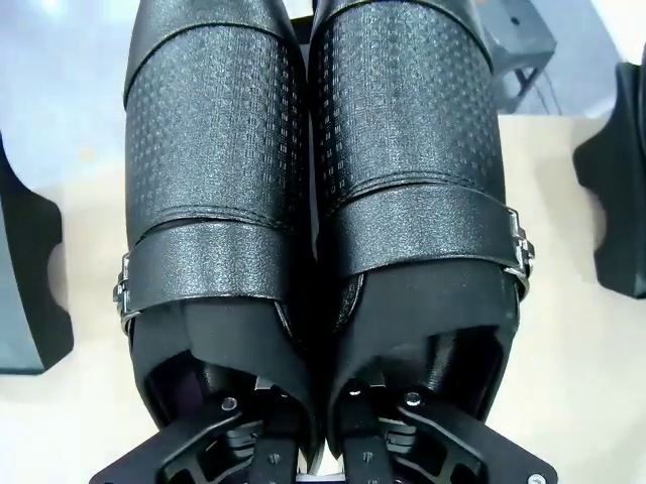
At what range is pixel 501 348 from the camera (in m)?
0.107

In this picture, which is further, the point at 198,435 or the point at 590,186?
the point at 590,186

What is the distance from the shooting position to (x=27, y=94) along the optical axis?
110.9 cm

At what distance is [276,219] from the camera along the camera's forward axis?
10.6 cm

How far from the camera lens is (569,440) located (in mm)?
321

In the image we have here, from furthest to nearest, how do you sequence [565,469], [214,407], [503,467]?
[565,469]
[214,407]
[503,467]

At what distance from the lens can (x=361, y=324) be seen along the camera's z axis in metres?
0.099

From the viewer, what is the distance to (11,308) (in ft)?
0.833

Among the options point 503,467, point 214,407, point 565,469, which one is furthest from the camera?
point 565,469

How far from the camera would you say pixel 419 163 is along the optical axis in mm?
102

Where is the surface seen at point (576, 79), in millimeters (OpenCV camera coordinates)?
(1073, -712, 1163)

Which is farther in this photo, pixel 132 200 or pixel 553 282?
pixel 553 282

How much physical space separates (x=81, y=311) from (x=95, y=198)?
124mm

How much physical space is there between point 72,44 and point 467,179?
68.81 inches

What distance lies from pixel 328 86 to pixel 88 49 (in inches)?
63.00

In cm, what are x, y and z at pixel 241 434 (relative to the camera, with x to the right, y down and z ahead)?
(-2.4, 5.6, 9.8)

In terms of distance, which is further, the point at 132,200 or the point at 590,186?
the point at 590,186

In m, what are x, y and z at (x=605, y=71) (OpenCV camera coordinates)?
(1.256, -0.786, 1.137)

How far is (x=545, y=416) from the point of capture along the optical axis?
12.80 inches

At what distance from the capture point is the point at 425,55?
105 millimetres

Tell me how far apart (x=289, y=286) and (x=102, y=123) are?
134.2cm

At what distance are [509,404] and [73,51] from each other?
5.878 ft

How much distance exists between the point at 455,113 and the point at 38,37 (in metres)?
1.983
